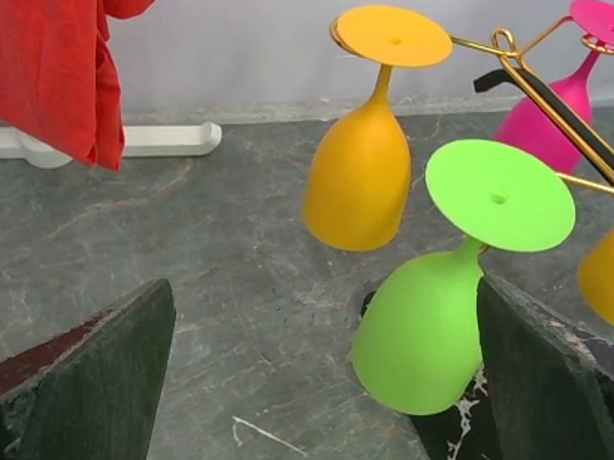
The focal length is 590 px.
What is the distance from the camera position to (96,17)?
0.35 m

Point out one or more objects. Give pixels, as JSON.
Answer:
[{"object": "hanging green glass", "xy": [435, 318]}]

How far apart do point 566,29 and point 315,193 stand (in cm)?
50.6

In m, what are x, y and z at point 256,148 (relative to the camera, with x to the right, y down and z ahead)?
(-0.060, -0.098, 0.702)

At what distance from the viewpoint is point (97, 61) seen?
0.38 m

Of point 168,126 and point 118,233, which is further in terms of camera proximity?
point 168,126

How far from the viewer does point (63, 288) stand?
55.4cm

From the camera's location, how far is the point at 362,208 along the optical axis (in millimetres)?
429

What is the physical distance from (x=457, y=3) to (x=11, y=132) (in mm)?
526

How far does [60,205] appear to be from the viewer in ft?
2.02

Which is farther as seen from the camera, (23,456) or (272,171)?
(272,171)

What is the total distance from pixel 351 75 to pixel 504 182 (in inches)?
18.22

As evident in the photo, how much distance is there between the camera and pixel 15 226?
1.943ft

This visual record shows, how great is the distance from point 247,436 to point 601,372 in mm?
439

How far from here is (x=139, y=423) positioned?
123 mm

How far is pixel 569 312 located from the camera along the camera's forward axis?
1.972 ft

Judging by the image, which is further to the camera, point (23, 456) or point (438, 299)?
point (438, 299)

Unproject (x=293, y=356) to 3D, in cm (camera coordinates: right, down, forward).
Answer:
(-1.2, 11.5, 53.6)
